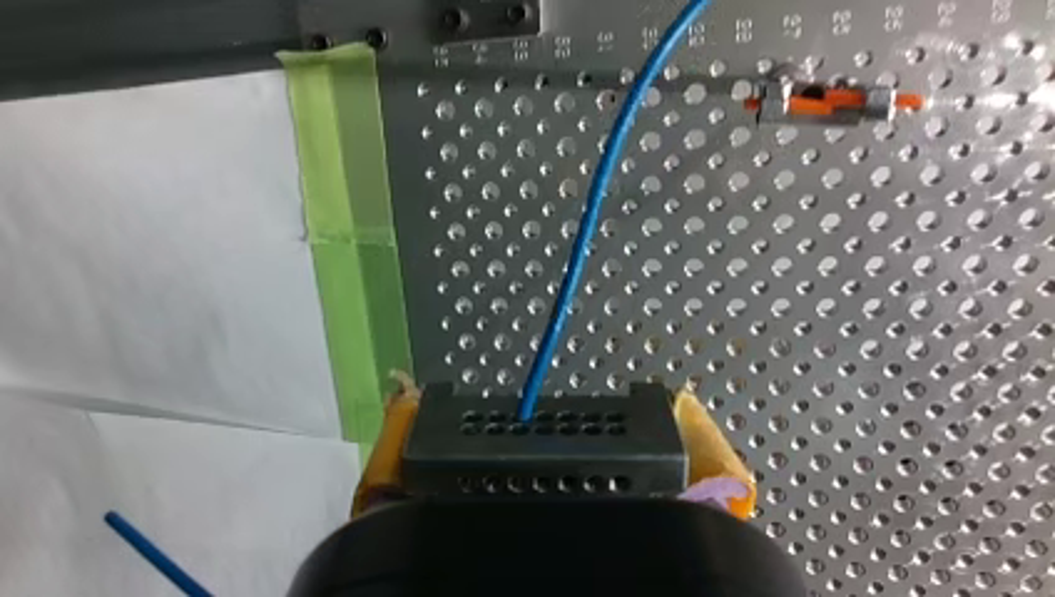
**Need the green tape's length. Give it in millimeters. Answer in JSON.**
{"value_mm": 192}

**Need depth of the green tape from the camera. Give it in millimeters. Answer in JSON.**
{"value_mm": 402}

**Range to the dark connector? Give it in millimeters. Answer in JSON.**
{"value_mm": 114}

